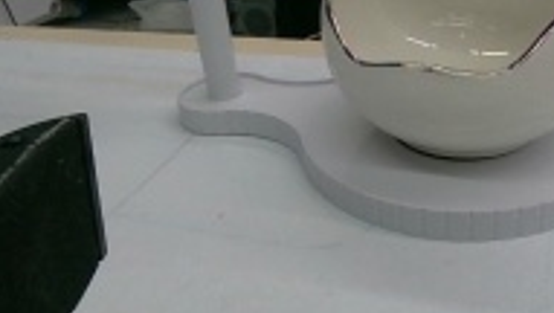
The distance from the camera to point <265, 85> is 39 centimetres.
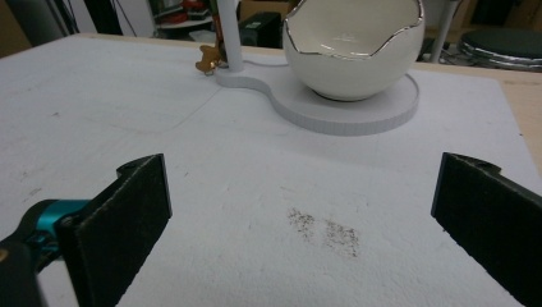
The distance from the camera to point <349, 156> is 25 centimetres.
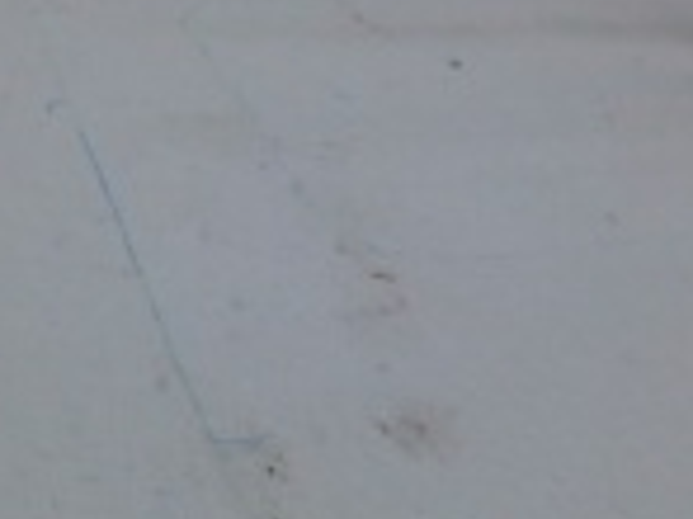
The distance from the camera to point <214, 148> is 30 centimetres.
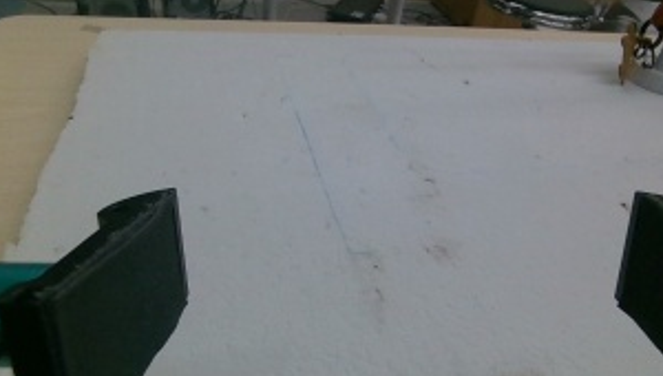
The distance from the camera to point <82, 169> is 25 centimetres.
